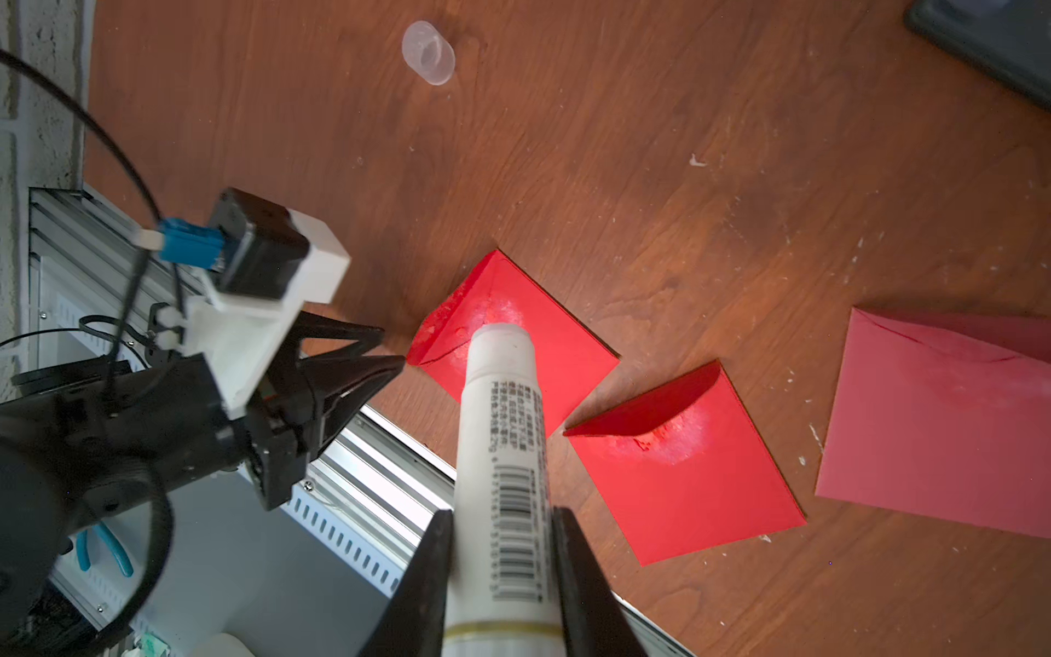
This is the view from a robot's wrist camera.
Q: Wedging a spacer between the glue stick at 501,600 and the red envelope at 676,459, should it be placed just right or left of the red envelope at 676,459 in the image?
A: Left
Q: Sweeping your eyes across this photo in one direction, from which side, left or right, should you start so that the glue stick at 501,600 is seen before the red envelope at 676,459?
A: Left
Q: If the camera's view of one object were obstructed by the other after lining them up, which would be doing the obstructing, the glue stick at 501,600 or the red envelope at 676,459?
A: The glue stick
